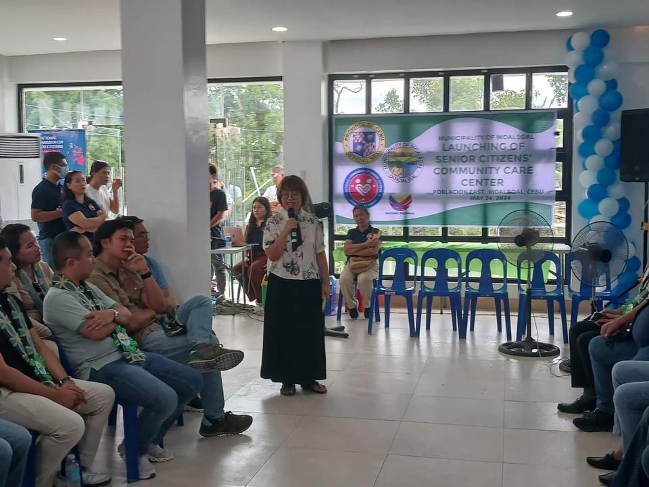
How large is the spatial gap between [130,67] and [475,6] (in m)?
3.64

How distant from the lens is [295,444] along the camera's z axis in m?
4.09

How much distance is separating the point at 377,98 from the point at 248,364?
14.0 feet

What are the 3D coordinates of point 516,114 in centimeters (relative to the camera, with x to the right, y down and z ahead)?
(222, -149, 841)

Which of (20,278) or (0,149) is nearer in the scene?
(20,278)

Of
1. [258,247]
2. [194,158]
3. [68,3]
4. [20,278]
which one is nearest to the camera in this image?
[20,278]

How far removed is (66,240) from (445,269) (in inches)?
180

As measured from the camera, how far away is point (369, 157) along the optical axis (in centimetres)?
884

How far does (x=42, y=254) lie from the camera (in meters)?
6.32

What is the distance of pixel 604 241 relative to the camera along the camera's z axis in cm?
552

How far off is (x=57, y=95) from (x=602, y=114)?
6.96 m

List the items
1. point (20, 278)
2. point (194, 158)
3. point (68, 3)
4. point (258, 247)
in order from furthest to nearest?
point (258, 247)
point (68, 3)
point (194, 158)
point (20, 278)

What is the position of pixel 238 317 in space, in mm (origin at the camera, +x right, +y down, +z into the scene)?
(-948, 814, 7988)

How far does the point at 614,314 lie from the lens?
14.9ft

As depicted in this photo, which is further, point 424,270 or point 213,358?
point 424,270

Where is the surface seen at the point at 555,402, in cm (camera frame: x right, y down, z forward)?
(155, 106, 487)

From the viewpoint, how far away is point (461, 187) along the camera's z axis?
8.62m

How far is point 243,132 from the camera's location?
9328 mm

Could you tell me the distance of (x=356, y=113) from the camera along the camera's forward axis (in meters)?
8.96

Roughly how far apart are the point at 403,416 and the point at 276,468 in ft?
3.63

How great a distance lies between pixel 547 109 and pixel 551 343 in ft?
9.95

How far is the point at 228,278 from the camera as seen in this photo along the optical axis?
9.54m
